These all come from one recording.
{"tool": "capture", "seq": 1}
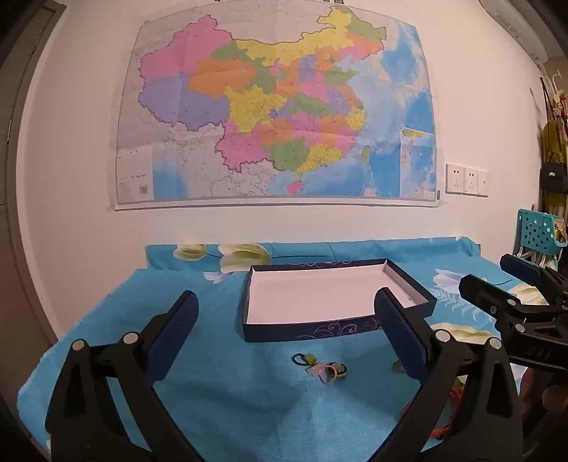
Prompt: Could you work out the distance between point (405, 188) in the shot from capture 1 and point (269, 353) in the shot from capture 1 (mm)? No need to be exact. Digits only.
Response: 503

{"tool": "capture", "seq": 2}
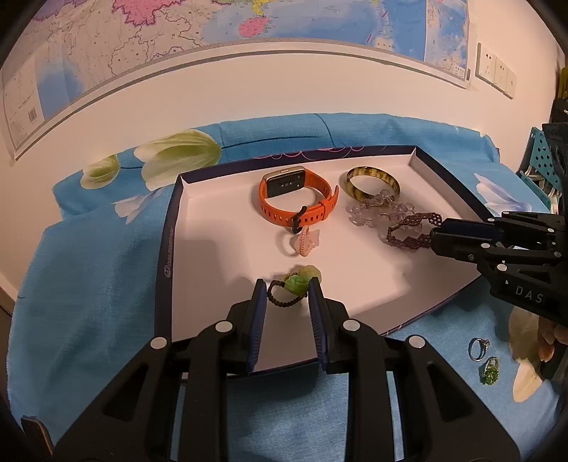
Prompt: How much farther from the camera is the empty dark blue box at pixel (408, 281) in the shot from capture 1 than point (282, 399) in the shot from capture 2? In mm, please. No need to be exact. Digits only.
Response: 264

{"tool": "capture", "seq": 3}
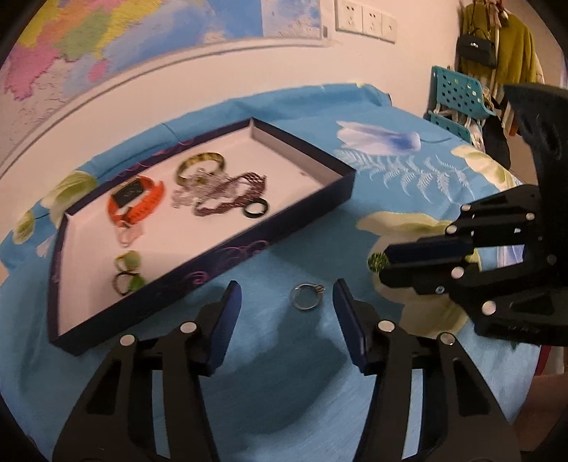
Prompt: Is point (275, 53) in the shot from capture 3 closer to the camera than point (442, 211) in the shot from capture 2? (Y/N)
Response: N

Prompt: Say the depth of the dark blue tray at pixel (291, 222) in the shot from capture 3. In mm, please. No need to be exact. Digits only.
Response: 162

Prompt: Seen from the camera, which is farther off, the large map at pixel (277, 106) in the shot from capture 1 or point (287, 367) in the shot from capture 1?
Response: large map at pixel (277, 106) in the shot from capture 1

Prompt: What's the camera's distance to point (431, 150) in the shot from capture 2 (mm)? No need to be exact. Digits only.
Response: 318

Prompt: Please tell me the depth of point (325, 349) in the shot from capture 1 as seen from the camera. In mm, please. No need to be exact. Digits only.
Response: 242

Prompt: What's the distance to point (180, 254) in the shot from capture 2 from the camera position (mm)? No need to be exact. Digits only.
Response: 156

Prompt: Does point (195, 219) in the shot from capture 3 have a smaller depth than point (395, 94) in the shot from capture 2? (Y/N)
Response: Y

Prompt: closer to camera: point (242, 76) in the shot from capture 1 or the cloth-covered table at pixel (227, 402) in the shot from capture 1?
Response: cloth-covered table at pixel (227, 402) in the shot from capture 1

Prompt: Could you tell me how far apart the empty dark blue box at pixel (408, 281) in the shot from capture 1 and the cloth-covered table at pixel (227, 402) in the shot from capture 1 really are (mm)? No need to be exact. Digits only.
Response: 359

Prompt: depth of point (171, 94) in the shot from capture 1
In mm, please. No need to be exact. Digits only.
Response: 420

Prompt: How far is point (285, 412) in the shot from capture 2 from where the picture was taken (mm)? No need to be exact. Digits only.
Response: 89

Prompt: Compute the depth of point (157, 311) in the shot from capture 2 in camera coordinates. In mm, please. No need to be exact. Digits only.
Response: 101

